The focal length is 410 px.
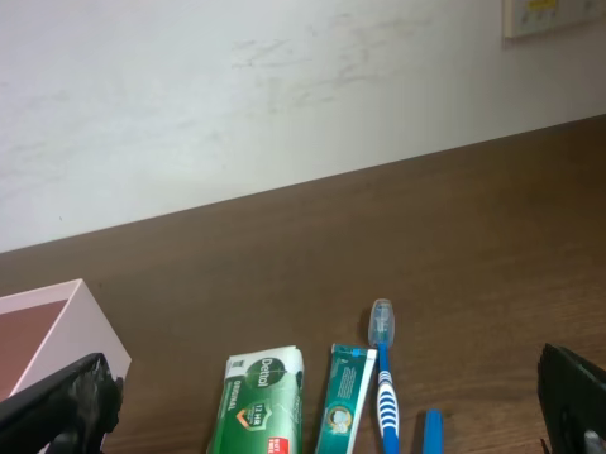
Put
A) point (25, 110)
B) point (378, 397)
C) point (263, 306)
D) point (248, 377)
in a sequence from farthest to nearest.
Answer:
point (25, 110), point (263, 306), point (248, 377), point (378, 397)

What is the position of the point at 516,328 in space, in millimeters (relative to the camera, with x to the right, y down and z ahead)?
(161, 76, 305)

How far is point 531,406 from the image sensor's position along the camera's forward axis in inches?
3.42

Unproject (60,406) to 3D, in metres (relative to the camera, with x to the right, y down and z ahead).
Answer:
(-0.042, 0.031, 0.071)

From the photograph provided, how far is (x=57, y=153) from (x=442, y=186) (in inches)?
20.97

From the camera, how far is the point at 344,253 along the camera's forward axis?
0.440 metres

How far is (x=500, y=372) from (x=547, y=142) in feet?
1.393

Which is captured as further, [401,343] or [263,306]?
[263,306]

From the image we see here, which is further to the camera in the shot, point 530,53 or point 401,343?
point 530,53

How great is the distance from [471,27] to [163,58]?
412 millimetres

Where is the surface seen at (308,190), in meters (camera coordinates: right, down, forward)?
(0.008, -0.054, 0.601)

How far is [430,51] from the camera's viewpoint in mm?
556

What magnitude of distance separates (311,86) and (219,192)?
208 millimetres

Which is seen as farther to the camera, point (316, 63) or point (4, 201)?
point (4, 201)

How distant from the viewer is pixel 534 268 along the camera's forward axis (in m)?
0.355

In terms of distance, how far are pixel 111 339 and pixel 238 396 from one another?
0.141 m

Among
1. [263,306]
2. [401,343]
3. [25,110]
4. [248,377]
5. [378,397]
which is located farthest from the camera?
[25,110]

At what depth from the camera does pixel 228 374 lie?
0.943 feet

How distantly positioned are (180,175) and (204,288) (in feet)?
0.772

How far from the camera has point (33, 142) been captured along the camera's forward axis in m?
0.573

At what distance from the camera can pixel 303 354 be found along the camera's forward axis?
328 millimetres

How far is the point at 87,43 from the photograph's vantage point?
0.521 m

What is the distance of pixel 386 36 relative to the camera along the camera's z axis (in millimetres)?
543
